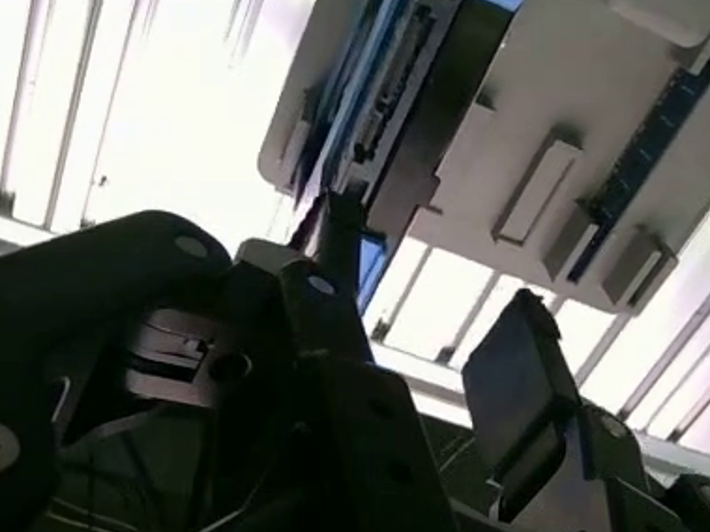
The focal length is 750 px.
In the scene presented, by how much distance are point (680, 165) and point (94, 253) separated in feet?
1.04

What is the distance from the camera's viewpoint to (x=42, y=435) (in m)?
0.07

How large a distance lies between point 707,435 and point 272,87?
1.084 ft

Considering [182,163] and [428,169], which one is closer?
[428,169]

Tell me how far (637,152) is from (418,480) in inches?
11.49

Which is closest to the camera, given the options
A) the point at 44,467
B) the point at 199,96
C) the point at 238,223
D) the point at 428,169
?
the point at 44,467

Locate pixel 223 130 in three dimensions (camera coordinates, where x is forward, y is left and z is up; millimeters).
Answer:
(351, 60, 62)

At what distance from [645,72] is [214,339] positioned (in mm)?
284

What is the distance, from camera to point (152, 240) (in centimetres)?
10.8

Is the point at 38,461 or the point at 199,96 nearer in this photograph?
the point at 38,461

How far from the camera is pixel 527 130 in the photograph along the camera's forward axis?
1.119 ft

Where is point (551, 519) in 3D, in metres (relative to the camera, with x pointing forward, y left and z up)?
(0.109, -0.030, -0.038)

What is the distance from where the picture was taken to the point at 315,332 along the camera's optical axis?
0.11m

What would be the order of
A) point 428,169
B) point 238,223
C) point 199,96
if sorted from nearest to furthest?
point 428,169 < point 199,96 < point 238,223

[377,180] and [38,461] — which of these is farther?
[377,180]

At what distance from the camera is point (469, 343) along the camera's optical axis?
412 millimetres

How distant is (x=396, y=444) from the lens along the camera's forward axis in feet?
0.28

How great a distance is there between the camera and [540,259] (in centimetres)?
37.2

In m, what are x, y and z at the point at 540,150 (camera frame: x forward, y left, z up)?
(0.345, -0.086, 0.053)

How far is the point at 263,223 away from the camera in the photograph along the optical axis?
0.38 metres

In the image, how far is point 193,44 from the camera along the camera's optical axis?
0.33 m

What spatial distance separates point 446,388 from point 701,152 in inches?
7.22

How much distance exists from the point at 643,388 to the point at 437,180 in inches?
11.39
